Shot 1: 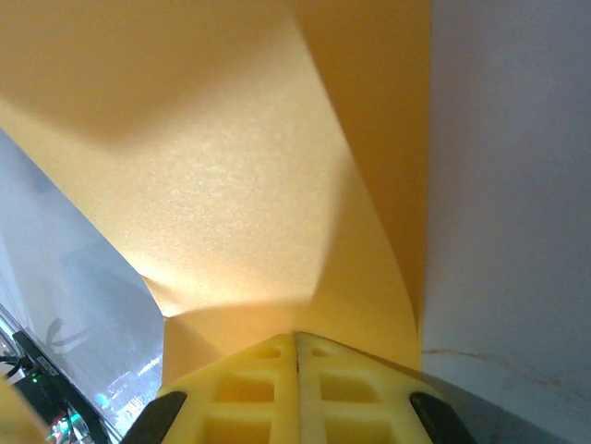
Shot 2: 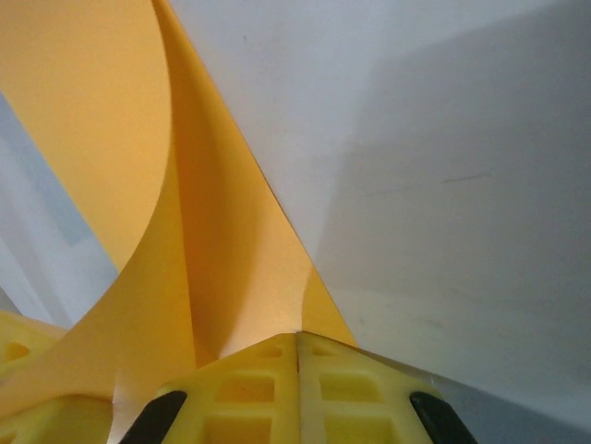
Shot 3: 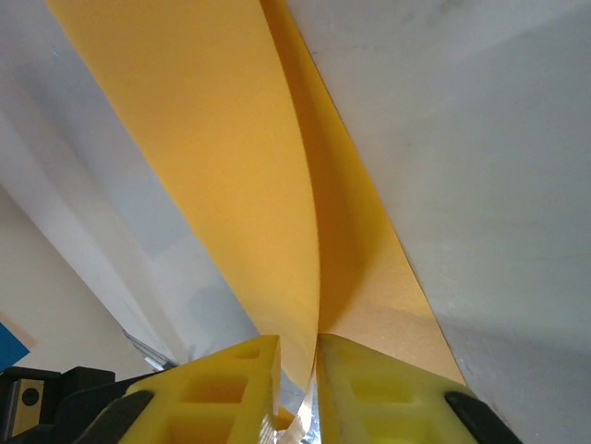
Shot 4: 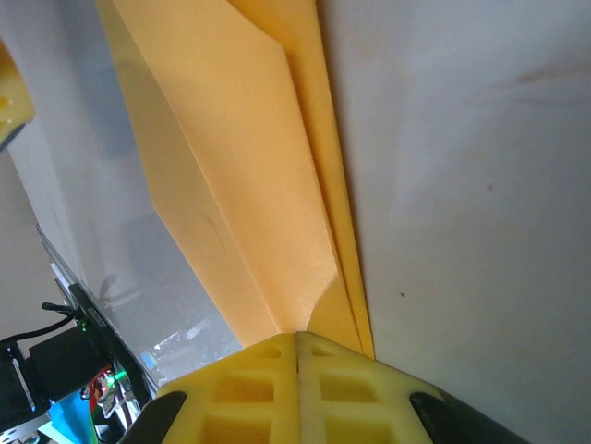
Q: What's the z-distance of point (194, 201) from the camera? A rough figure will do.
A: Somewhere near 113 millimeters.
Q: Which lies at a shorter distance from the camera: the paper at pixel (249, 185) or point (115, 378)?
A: The paper at pixel (249, 185) sits closer.
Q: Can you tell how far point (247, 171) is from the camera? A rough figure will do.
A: About 83 millimeters from the camera.
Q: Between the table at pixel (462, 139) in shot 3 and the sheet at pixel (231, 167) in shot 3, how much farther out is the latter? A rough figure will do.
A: By about 49 millimeters.
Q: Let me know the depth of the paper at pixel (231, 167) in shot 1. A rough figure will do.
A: The camera is 84 millimeters from the paper at pixel (231, 167) in shot 1.
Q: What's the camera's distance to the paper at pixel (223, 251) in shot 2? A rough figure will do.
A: The camera is 93 millimeters from the paper at pixel (223, 251) in shot 2.
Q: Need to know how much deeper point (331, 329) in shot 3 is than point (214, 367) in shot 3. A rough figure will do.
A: Roughly 60 millimeters farther from the camera.
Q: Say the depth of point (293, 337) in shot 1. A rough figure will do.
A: It's roughly 86 millimeters from the lens.
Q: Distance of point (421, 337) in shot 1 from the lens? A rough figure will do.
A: 69 millimeters or so.
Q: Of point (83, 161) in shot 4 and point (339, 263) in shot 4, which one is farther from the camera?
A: The farther one is point (83, 161) in shot 4.
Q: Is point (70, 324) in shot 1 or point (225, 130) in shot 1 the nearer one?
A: It's point (225, 130) in shot 1.
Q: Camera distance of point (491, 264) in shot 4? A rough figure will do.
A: 50 millimeters, roughly.
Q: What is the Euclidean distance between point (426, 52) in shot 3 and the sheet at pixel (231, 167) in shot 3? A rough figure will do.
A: roughly 68 millimeters
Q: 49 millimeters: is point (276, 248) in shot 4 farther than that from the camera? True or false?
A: true
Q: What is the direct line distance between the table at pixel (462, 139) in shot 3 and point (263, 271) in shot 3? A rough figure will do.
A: Around 94 millimeters, point to point.
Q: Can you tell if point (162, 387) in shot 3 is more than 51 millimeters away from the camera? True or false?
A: true
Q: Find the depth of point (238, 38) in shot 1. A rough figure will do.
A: Maybe 67 millimeters.
